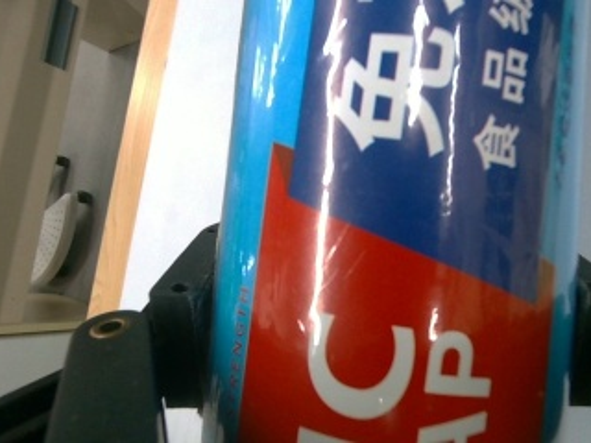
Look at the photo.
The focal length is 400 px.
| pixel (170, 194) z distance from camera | 0.347 m |
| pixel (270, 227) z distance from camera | 0.065 m |
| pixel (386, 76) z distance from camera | 0.058 m |
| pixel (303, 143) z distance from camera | 0.062 m |
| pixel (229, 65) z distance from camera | 0.323 m |
